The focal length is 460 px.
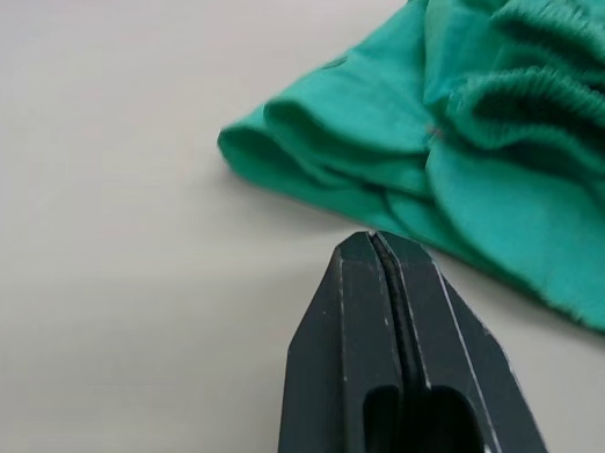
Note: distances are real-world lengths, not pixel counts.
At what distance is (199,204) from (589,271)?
4.26 inches

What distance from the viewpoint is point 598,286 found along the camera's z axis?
0.108 metres

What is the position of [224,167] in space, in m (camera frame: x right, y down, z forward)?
(-0.026, -0.019, 0.151)

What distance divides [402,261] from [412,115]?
78 mm

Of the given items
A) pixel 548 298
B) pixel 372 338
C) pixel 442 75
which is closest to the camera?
pixel 372 338

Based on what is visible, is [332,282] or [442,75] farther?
[442,75]

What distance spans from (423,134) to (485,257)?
0.043 meters

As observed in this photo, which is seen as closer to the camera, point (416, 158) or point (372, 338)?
point (372, 338)

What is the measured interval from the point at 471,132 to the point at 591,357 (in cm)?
6.6

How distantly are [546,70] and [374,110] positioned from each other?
0.166ft

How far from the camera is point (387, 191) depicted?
0.130 metres

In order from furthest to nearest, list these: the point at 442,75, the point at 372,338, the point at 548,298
1. the point at 442,75
2. the point at 548,298
3. the point at 372,338

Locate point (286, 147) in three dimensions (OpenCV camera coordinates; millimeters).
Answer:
(-5, -23, 134)

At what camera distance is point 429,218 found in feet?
0.405

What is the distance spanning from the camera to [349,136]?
0.128m

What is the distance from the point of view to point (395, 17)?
0.179 metres

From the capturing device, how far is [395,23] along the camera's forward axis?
0.175 m

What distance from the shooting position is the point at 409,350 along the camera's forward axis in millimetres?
62

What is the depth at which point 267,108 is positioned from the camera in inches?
5.36

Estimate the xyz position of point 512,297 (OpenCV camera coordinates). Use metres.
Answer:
(0.051, 0.017, 0.109)

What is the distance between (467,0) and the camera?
176 mm

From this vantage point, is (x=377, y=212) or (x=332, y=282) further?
(x=377, y=212)
